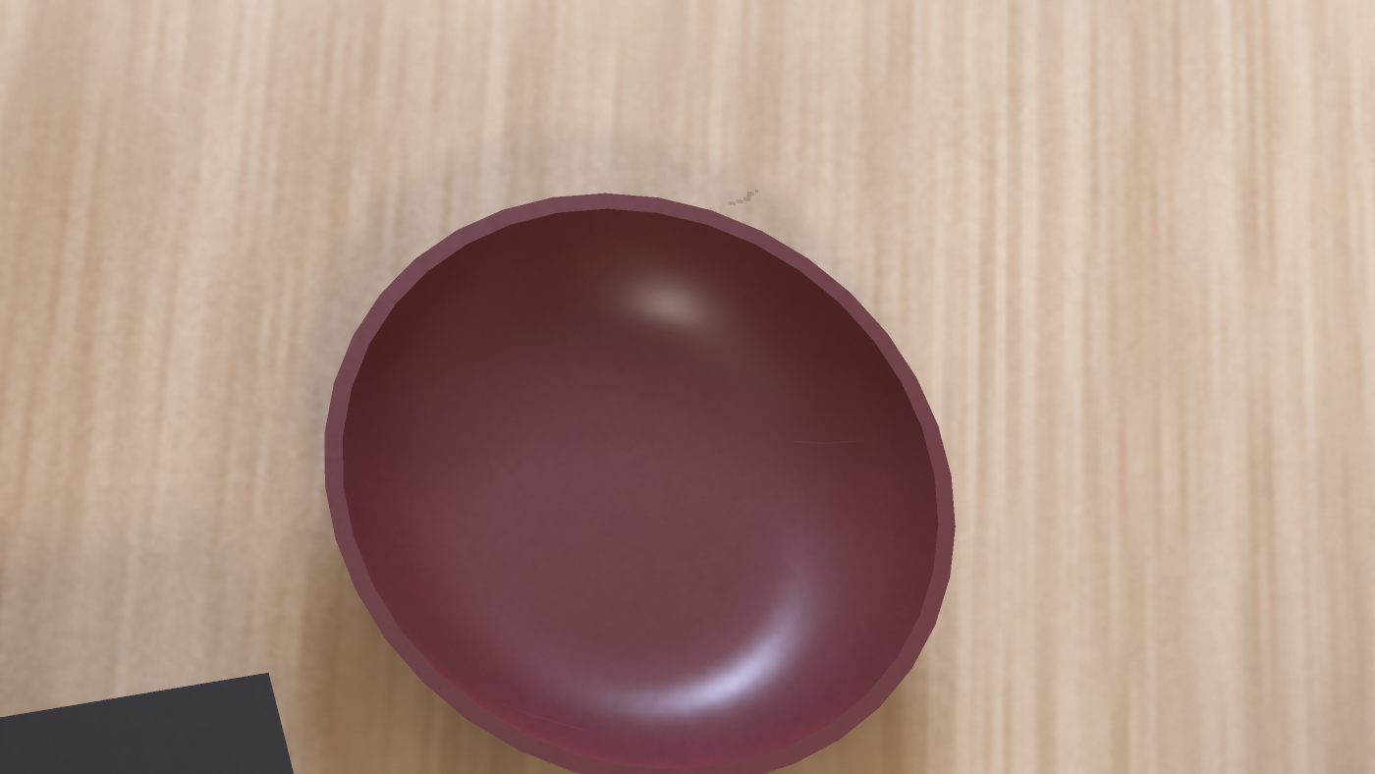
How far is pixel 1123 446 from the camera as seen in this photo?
2.426ft

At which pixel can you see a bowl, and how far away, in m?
[638, 488], 0.707 m

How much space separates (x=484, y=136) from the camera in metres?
0.734

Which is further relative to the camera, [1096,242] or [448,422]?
[1096,242]

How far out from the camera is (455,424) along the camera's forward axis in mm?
702

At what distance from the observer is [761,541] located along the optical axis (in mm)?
708

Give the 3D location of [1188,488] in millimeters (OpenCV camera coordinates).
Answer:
(89, 18, 739)

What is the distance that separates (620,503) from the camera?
0.705 m

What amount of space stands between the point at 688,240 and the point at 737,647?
0.232 feet

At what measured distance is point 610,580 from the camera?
2.290 feet

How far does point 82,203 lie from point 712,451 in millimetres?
115

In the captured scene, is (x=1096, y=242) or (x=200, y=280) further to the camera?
(x=1096, y=242)

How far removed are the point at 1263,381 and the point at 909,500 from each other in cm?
8.5

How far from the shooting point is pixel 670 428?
0.713 m

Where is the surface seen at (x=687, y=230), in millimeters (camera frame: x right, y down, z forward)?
(0, -27, 712)

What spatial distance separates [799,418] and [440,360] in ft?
0.208

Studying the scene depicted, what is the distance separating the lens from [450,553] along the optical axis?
2.271ft
